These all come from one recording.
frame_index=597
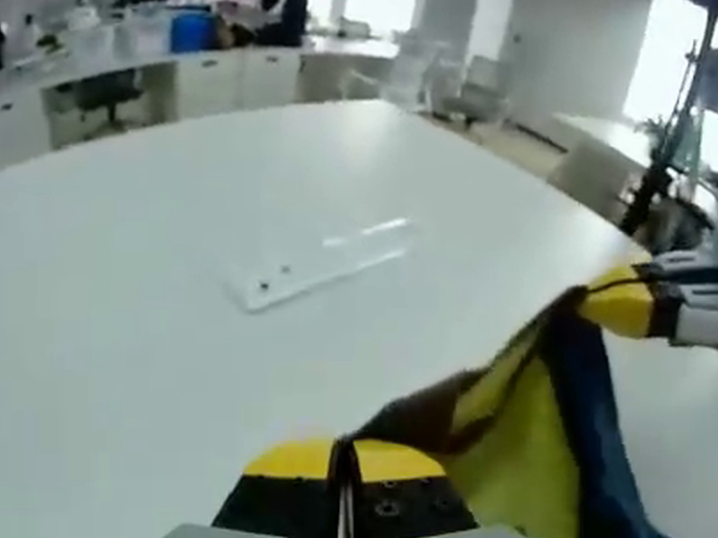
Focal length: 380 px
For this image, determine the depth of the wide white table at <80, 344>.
270 millimeters.
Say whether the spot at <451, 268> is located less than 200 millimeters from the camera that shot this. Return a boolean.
False
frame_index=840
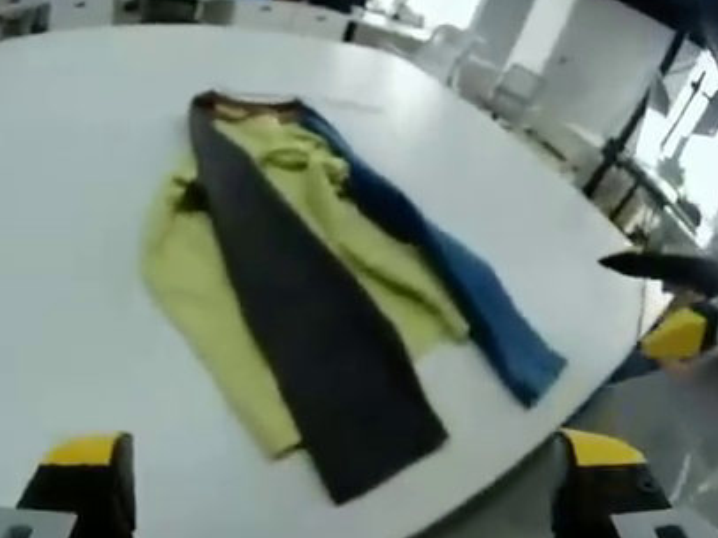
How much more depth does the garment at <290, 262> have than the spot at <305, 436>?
86 millimeters.
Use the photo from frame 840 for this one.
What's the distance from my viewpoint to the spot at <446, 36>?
2209 millimeters.
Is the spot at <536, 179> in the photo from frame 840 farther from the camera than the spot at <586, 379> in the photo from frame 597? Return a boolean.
True
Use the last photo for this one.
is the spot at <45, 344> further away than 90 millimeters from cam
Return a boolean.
True
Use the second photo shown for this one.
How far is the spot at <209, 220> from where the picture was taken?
285 millimeters.
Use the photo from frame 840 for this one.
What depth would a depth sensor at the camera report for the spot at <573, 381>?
299 millimeters.
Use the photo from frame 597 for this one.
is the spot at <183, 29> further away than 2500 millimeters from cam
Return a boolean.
False
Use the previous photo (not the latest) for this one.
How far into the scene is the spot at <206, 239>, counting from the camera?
419 millimeters.
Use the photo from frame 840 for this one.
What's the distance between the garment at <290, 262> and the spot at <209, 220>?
79 millimeters.
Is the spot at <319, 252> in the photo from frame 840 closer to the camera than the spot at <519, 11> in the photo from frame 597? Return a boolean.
True
